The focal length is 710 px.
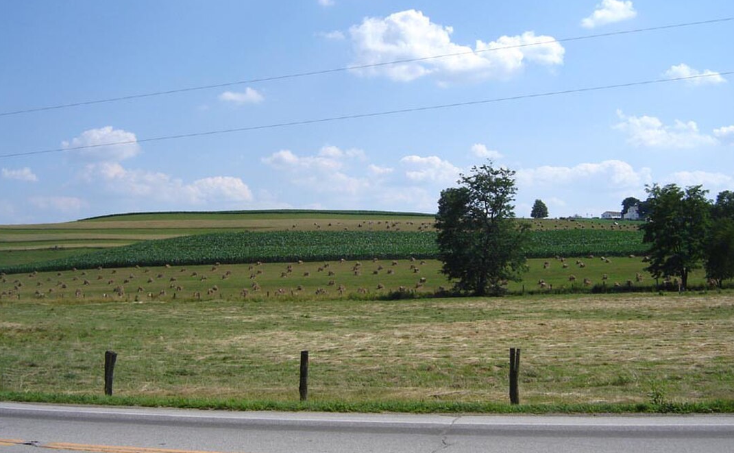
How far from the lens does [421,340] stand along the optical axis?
1067 inches

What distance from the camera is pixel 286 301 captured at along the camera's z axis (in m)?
50.3

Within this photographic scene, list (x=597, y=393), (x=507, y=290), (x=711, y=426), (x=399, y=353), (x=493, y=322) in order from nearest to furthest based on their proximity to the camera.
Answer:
(x=711, y=426), (x=597, y=393), (x=399, y=353), (x=493, y=322), (x=507, y=290)

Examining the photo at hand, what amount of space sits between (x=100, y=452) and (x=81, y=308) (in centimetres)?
4074

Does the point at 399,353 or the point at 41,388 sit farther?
the point at 399,353

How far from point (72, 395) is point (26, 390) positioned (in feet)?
9.43

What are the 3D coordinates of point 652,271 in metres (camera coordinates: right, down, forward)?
(22.37, 3.54, 55.27)

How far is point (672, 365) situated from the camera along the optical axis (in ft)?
60.9

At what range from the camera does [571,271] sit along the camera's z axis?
204 feet

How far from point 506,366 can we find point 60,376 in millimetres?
12398

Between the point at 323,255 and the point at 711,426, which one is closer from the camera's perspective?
the point at 711,426

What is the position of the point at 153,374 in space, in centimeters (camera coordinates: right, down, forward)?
(-597, 415, 1984)

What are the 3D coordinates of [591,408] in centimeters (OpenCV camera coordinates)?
(358, 289, 1126)

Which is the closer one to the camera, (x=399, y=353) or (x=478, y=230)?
(x=399, y=353)

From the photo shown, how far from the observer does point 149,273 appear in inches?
2799

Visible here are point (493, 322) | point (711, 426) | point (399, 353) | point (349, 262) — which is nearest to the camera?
point (711, 426)

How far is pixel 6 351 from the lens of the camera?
82.6 ft

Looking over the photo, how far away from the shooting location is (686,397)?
13563 millimetres

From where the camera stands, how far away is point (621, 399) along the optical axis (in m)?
13.4

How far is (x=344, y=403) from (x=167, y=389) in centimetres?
640

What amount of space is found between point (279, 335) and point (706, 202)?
4061 cm

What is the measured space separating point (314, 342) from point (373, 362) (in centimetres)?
657

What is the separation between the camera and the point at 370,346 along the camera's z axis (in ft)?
84.0
